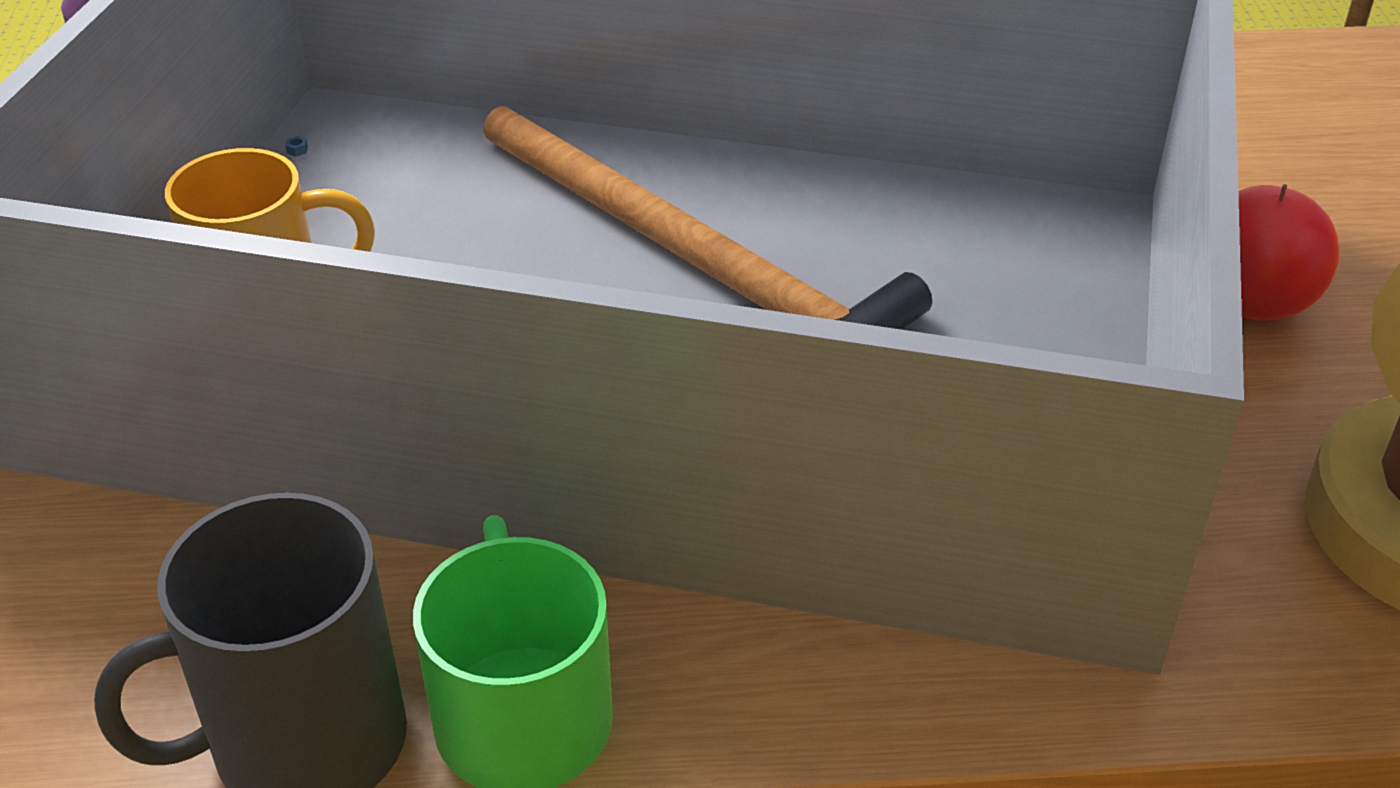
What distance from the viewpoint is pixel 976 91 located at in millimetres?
997

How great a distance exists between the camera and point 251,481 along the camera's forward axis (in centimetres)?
79.5

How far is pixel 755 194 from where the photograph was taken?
3.336ft

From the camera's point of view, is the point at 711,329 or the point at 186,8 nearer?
the point at 711,329

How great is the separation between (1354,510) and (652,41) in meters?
0.516

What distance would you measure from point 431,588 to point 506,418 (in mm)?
89

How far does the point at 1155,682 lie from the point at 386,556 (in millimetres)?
372

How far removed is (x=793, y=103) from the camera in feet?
3.389

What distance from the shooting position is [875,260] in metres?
0.965

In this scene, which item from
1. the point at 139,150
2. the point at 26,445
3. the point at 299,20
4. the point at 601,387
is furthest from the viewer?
the point at 299,20

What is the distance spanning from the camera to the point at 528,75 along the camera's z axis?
1.066 metres

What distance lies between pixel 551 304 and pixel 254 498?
0.147m

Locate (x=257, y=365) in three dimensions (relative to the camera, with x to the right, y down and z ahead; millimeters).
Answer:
(-205, -13, 739)

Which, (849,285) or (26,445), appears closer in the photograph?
(26,445)

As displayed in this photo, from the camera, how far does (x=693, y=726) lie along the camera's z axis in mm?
713

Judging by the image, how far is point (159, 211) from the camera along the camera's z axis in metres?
0.942

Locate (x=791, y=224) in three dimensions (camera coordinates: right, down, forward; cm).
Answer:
(5.7, -10.5, 99.3)
